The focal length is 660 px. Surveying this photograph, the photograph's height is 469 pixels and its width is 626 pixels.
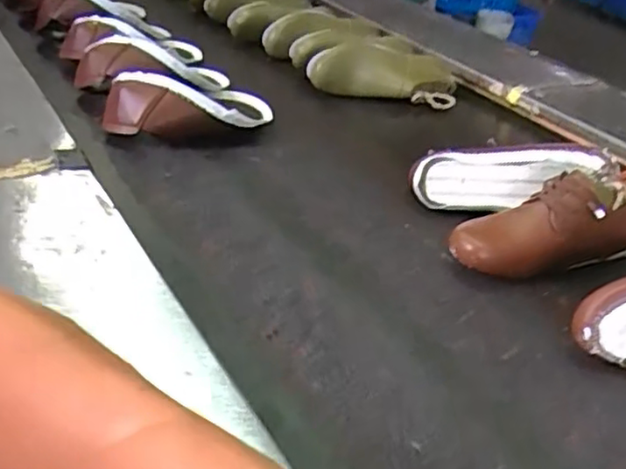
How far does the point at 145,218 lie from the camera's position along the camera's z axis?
70.9 centimetres

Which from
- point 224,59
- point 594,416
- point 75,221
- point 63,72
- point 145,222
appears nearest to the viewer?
point 594,416

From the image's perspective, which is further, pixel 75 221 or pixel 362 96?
pixel 362 96

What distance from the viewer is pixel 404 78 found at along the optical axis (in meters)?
1.015

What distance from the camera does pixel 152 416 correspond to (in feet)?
0.870

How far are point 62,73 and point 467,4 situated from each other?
64.35 inches

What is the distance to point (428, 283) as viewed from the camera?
2.080ft

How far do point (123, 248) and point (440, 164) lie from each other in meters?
0.350

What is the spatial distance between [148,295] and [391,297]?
0.218 meters

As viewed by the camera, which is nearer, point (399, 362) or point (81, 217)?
point (399, 362)

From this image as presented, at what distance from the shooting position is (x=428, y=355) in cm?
55.3

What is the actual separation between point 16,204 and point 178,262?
16.3 centimetres

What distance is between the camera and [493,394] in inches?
20.77

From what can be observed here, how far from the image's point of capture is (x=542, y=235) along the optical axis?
0.647 metres

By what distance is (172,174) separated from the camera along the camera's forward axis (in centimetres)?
78.4

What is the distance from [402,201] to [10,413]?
55.9 centimetres

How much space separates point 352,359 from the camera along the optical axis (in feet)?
1.775

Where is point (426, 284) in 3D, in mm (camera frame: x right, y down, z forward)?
(108, 48, 630)

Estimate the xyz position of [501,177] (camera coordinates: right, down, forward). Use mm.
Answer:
(209, -64, 740)

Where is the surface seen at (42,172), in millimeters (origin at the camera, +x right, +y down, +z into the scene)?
(-278, -63, 679)

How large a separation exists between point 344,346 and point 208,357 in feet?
0.407

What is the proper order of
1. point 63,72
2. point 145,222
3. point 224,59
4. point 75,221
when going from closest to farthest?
point 75,221 → point 145,222 → point 63,72 → point 224,59

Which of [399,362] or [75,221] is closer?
[399,362]
